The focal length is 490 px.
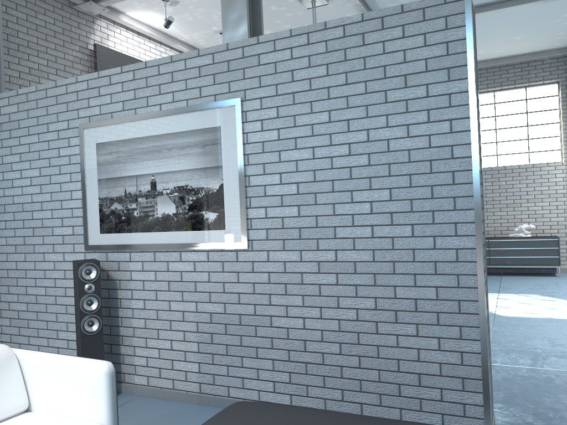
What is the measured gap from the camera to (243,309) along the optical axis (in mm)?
3320

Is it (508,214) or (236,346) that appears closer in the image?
(236,346)

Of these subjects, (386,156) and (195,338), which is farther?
(195,338)

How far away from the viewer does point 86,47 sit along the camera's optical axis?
6033mm

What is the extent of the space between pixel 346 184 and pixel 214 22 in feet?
15.4

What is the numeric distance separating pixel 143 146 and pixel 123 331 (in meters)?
1.42

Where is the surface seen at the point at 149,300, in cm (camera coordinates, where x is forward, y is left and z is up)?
(367, 100, -66)

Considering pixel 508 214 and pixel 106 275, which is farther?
pixel 508 214

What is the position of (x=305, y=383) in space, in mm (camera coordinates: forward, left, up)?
(3137, -140, -1091)

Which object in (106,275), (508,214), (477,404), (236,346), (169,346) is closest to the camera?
(477,404)

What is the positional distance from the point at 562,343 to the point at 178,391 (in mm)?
3491

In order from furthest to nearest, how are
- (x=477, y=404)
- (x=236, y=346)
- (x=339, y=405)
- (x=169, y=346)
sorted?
(x=169, y=346) → (x=236, y=346) → (x=339, y=405) → (x=477, y=404)

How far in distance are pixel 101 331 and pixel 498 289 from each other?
608 centimetres

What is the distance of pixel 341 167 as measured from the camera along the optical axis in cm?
300

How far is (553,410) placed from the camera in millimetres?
3110

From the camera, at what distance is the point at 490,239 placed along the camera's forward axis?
8895 millimetres

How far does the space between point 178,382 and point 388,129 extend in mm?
2309

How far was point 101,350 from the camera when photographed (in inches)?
140

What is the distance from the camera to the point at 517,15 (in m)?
7.03

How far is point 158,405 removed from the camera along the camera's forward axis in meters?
3.50

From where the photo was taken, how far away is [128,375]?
3765mm

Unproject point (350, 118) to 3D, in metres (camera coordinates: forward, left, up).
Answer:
(2.98, -0.40, 0.57)

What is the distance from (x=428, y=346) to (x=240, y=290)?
1.26 m
